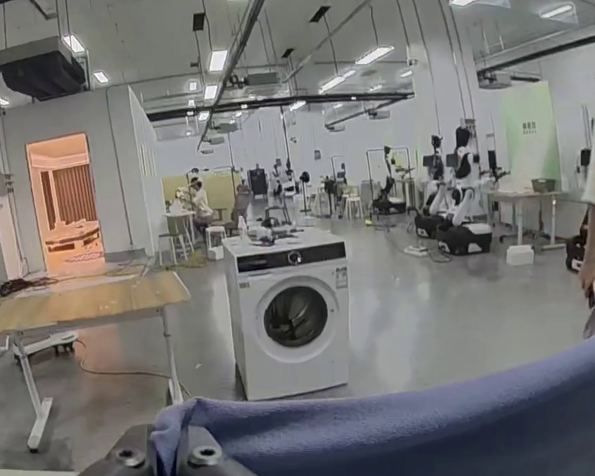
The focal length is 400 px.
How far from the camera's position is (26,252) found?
5844mm

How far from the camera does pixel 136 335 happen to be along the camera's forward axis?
3.20 m

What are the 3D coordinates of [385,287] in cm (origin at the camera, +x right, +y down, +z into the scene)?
(93.4, 49.8, 418.4)

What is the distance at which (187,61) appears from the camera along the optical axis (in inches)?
332.54

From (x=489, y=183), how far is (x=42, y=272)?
7232 millimetres

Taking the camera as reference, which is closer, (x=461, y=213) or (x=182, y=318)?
(x=182, y=318)

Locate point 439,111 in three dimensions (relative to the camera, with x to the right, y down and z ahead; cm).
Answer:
(271.0, -224.9, 698.1)

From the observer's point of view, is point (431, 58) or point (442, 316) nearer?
point (442, 316)

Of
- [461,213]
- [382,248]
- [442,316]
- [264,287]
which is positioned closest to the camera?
[264,287]

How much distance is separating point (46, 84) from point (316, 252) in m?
5.40

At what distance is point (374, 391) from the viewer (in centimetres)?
217.8

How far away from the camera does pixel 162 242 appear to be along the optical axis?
679.8 centimetres

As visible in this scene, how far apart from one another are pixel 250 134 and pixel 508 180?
16.740ft

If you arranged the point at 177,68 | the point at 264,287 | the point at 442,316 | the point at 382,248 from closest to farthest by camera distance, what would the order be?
the point at 264,287 → the point at 442,316 → the point at 382,248 → the point at 177,68

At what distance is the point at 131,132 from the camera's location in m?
6.21

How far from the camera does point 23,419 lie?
69.15 inches

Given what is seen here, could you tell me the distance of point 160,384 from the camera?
7.591 ft

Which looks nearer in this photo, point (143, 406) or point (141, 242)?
point (143, 406)

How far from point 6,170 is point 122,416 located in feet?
18.95

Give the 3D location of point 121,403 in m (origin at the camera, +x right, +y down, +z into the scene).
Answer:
(-0.992, 0.993, 2.052)

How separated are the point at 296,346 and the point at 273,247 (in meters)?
0.57

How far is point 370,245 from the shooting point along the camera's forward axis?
251.86 inches

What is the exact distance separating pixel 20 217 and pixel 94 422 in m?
5.57
